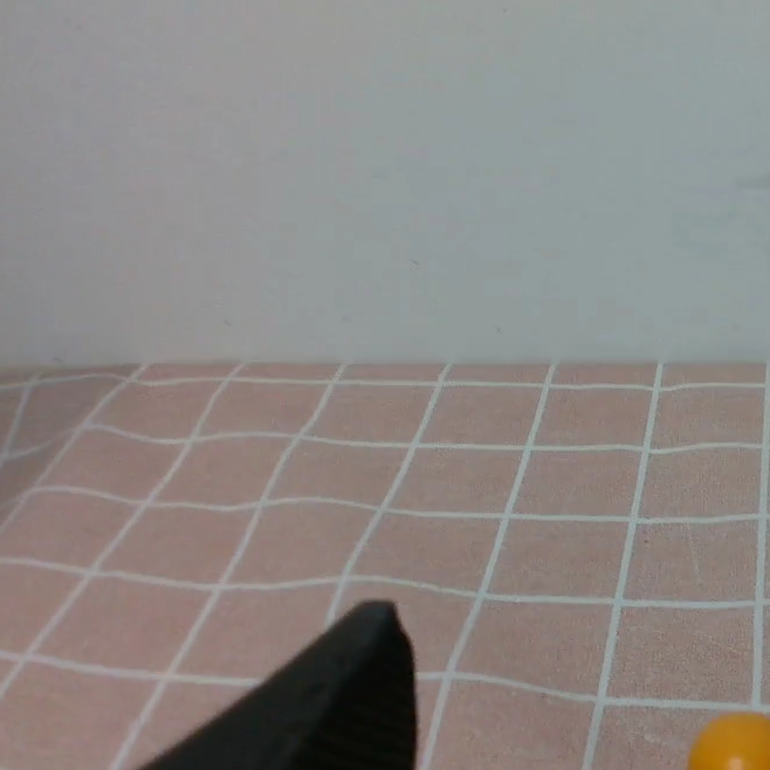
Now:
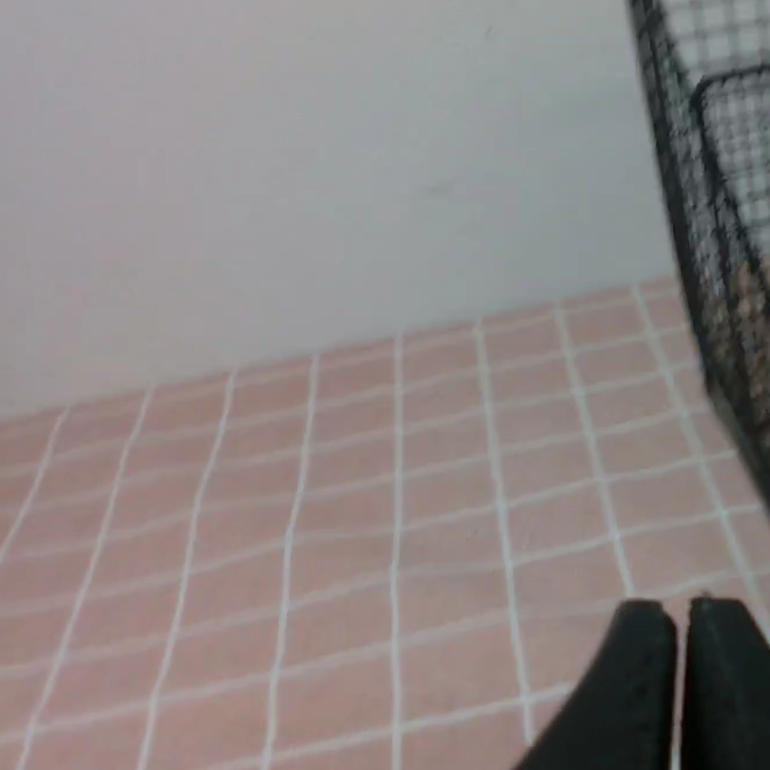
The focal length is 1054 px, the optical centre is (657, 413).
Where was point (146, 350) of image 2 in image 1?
[343, 316]
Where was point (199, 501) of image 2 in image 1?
[352, 561]
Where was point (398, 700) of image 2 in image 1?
out of view
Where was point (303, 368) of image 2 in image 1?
[526, 384]
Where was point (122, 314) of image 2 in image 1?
[321, 267]
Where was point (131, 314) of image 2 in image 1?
[332, 269]
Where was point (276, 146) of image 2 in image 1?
[557, 90]
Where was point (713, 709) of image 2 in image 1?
on the gripper
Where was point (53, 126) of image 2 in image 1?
[274, 11]
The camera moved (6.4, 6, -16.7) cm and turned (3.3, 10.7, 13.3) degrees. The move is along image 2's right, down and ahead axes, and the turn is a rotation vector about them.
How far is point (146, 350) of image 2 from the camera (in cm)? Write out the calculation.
Match in image 1: (343, 316)
Lens distortion: small
With the camera's turn undone = (343, 316) rotated by (-3.3, -10.7, -13.3) degrees = (107, 476)
Disparity in y = 476 - 350 = 126 px
Pixels from centre = 476 - 413 = 63 px
Depth = (focal length * move down - pixels from centre * move ahead) / disparity = (1054 * 6 - 63 * (-16.7)) / 126 = (6324 - (-1052.1)) / 126 = 7376.1 / 126 = 58.5 cm
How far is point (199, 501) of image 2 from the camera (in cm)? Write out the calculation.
Match in image 1: (352, 561)
Lens distortion: small
With the camera's turn undone = (352, 561) rotated by (-3.3, -10.7, -13.3) degrees = (175, 733)
Disparity in y = 733 - 501 = 232 px
Pixels from centre = 733 - 413 = 320 px
Depth = (focal length * move down - pixels from centre * move ahead) / disparity = (1054 * 6 - 320 * (-16.7)) / 232 = (6324 - (-5344)) / 232 = 11668 / 232 = 50.3 cm
